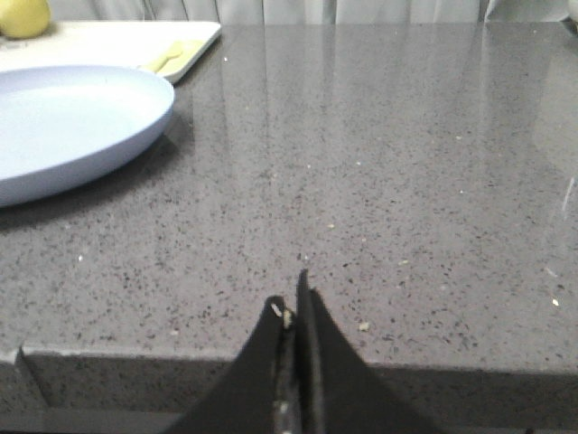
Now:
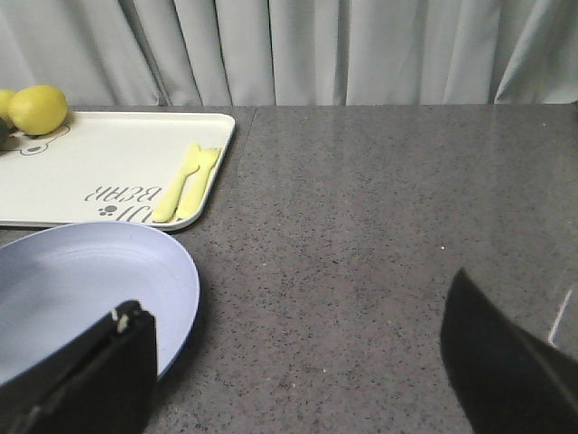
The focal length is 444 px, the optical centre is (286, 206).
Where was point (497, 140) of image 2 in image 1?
[488, 41]
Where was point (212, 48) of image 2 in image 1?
out of view
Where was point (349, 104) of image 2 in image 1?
[338, 23]
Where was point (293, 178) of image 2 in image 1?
[280, 62]
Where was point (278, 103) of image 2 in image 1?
[266, 22]
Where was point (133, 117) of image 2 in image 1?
[116, 26]
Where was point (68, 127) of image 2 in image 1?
[49, 34]
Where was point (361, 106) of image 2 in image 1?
[351, 24]
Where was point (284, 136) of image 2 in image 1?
[272, 40]
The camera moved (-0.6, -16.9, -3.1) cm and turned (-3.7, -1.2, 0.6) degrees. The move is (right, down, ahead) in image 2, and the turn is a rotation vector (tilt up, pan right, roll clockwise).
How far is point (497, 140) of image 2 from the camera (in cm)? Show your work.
Match in image 1: (488, 41)
Lens distortion: small
Without the rotation = (488, 41) rotated by (3.7, 1.2, -0.6) degrees = (503, 3)
Parallax in y = 3 − 140 = -137 px
Pixels from centre = 3 − 206 = -203 px
Depth = (focal length × move down − pixels from centre × move ahead) ÷ parallax = (444 × (-16.9) − (-203) × (-3.1)) ÷ (-137) = (-7503.6 − 629.3) ÷ (-137) = -8132.9 ÷ (-137) = 59.4 cm
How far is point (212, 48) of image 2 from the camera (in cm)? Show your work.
Match in image 1: out of view, so can't triangulate
Estimated depth ≈ 67.3 cm
